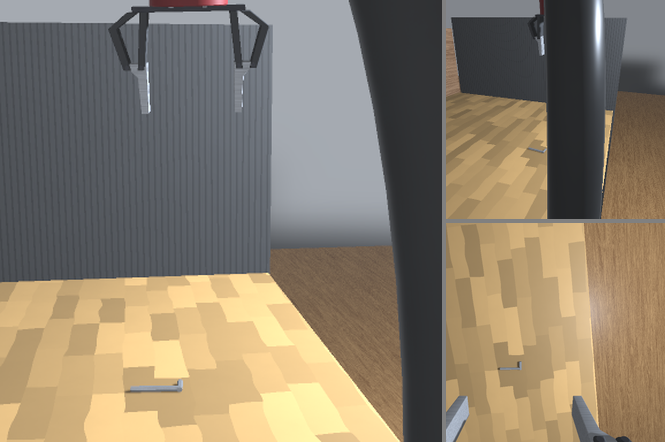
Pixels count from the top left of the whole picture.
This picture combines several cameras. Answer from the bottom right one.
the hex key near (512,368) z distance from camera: 0.437 m
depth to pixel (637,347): 1.462 m
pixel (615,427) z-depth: 1.506 m
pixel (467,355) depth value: 0.421 m
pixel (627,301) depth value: 1.411 m
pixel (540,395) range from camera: 0.461 m
